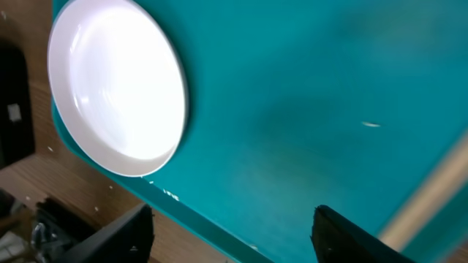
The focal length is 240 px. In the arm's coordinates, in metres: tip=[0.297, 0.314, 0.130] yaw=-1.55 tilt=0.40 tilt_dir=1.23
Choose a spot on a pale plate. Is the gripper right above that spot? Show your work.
Pale plate: at (115, 79)
Spot straight below the gripper: (286, 131)
Offset right in the image ≈ -0.194 m
Offset up in the image ≈ 0.038 m
Image right, in the arm's axes = (cos(yaw), sin(yaw)) = (cos(-1.55), sin(-1.55)) = (0.021, -1.000)
Image up, in the arm's axes = (-sin(yaw), cos(yaw)) = (1.000, 0.021)
Move = offset right × image right + offset up × image up = -0.194 × (0.021, -1.000) + 0.038 × (1.000, 0.021) = (0.034, 0.195) m
Goal = tip + move = (0.297, 0.314) + (0.034, 0.195) = (0.331, 0.509) m
Length of the move = √(0.034² + 0.195²) = 0.198 m
Lined up (within 0.02 m)? 0.198 ≥ 0.02, so no
